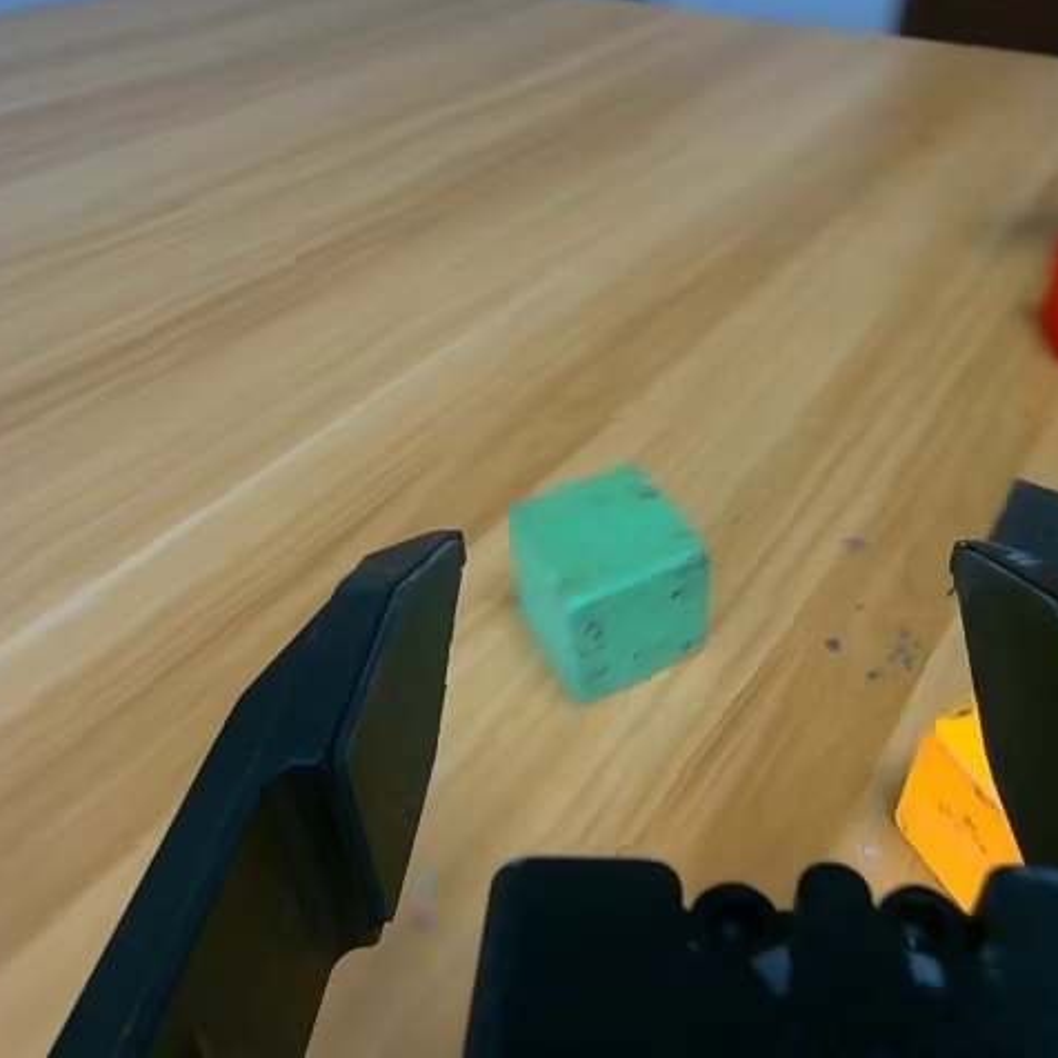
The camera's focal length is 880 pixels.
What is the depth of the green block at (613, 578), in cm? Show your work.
Physical size ~ 5.3 cm
Edge pixels: (574, 483), (652, 672)
Apparent size = sqrt((652 - 574)**2 + (672 - 483)**2) = 204 px
Depth = focal length * physical size / apparent size = 880 * 5.3 / 204 = 22.9 cm
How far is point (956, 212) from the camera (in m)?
0.458
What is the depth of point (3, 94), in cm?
64.8
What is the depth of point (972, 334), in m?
0.365
